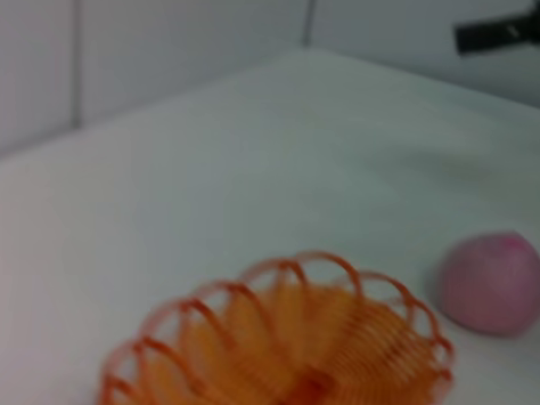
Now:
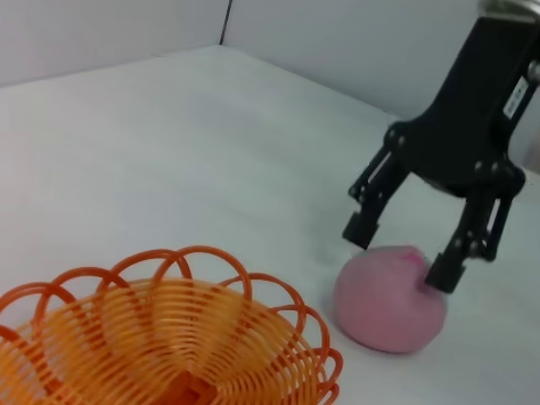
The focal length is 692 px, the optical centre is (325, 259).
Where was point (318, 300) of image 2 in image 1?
[423, 289]
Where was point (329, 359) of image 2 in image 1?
[440, 348]
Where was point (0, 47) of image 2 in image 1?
[112, 79]
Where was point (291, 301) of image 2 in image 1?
[399, 296]
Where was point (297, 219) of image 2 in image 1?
[396, 212]
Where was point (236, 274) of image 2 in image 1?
[347, 275]
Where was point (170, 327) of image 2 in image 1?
[291, 328]
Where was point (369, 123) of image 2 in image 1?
[459, 107]
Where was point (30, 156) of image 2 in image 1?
[149, 178]
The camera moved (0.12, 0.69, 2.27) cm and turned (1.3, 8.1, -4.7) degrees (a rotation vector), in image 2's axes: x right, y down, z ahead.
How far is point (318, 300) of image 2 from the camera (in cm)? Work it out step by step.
In image 1: (423, 289)
Lens distortion: small
Corrected for the turn = (423, 289) rotated by (-1.3, -8.1, 4.7) degrees = (321, 308)
Parallax in y = 308 - 300 = 8 px, too small to triangulate
Depth by eye ≈ 41.9 cm
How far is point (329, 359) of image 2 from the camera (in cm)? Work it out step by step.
In image 1: (440, 348)
Lens distortion: small
Corrected for the turn = (440, 348) rotated by (-1.3, -8.1, 4.7) degrees = (333, 368)
Parallax in y = 368 - 359 = 9 px, too small to triangulate
Depth by eye ≈ 37.0 cm
